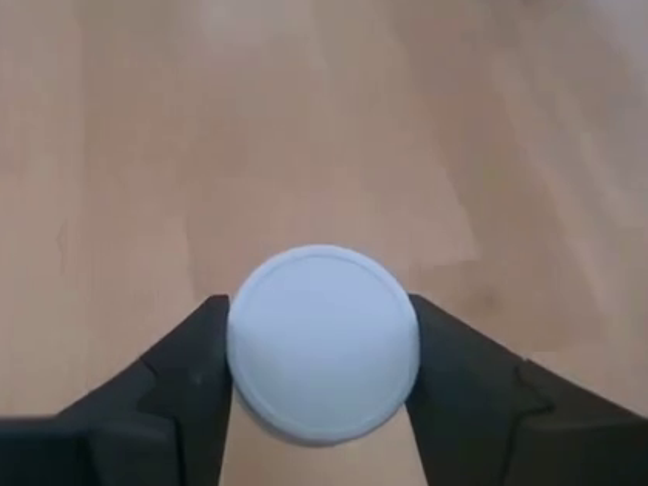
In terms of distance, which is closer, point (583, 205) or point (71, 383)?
point (71, 383)

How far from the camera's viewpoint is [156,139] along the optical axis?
9.76 inches

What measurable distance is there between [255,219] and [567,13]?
0.259 metres

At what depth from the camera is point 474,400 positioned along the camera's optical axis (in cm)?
7.1

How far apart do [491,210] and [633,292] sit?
7.7cm

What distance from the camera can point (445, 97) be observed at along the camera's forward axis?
0.296m

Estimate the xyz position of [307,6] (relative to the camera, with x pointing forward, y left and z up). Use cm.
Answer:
(30.9, 1.1, 14.5)

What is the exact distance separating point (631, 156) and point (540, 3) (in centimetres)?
12.1

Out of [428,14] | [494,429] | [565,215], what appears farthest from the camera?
[428,14]

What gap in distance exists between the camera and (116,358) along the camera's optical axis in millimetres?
199

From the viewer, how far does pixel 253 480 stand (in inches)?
7.34

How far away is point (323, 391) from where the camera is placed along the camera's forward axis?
0.278ft

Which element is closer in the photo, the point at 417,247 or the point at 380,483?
the point at 380,483

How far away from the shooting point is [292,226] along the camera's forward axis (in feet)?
0.794

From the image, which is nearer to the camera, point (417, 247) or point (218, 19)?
point (417, 247)

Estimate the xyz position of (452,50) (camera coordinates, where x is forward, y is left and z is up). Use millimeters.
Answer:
(314, -76, 117)

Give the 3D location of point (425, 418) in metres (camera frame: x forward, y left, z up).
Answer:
(0.089, -0.017, -0.030)

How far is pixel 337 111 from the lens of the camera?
27.7 centimetres

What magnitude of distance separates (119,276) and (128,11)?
0.551 ft

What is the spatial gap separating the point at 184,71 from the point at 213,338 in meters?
0.225

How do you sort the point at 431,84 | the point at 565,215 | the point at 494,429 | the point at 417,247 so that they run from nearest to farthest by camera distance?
the point at 494,429 < the point at 417,247 < the point at 565,215 < the point at 431,84

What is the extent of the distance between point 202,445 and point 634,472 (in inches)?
2.20

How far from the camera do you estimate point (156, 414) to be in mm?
58
